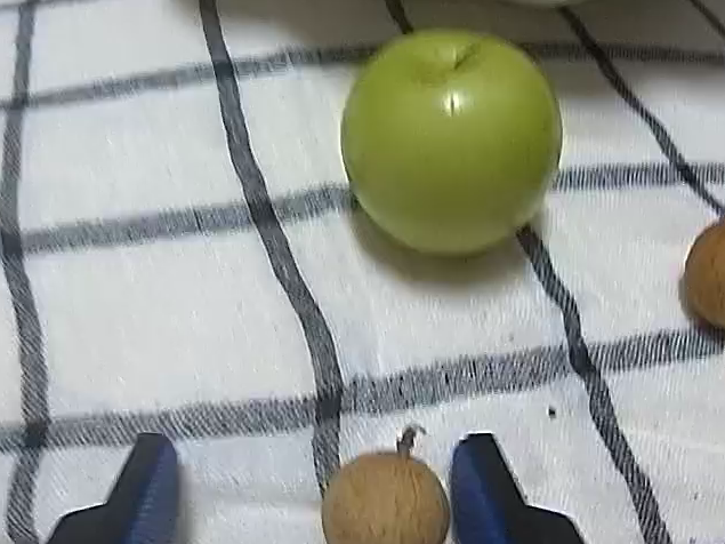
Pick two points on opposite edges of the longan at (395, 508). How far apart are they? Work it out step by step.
Actual size ~ 2.2 cm
Edges: (325, 538), (444, 488)
Apparent size = sqrt((444 - 325)**2 + (538 - 488)**2) = 129 px
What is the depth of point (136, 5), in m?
0.218
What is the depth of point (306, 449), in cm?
13.4
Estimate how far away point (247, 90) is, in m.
0.193
